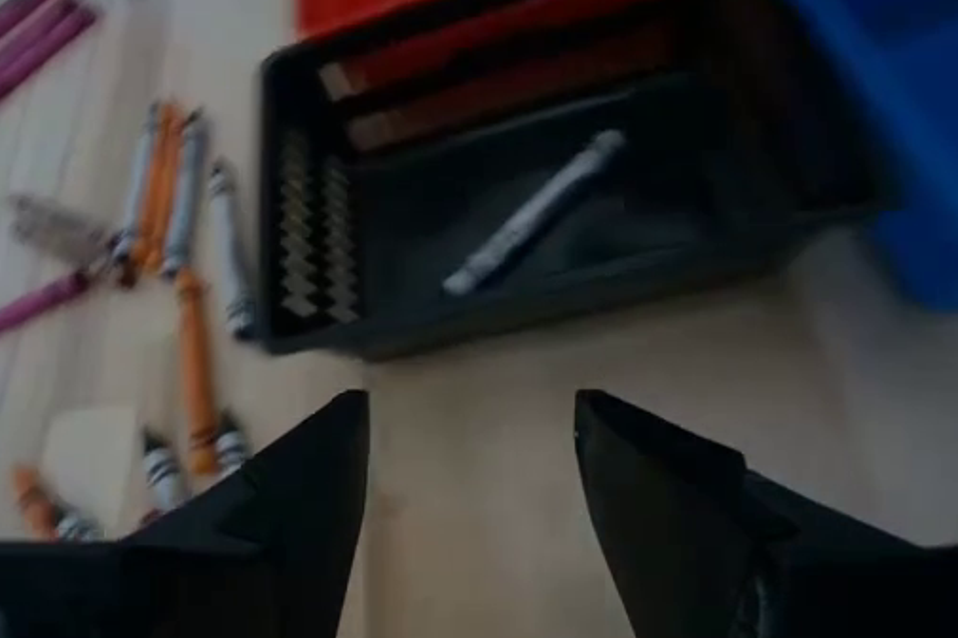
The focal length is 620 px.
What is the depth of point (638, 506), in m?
0.081
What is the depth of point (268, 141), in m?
0.193
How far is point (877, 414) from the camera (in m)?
0.161
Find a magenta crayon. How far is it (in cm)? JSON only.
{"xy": [67, 289], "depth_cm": 26.6}
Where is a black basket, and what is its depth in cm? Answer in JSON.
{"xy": [408, 158], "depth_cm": 24.0}
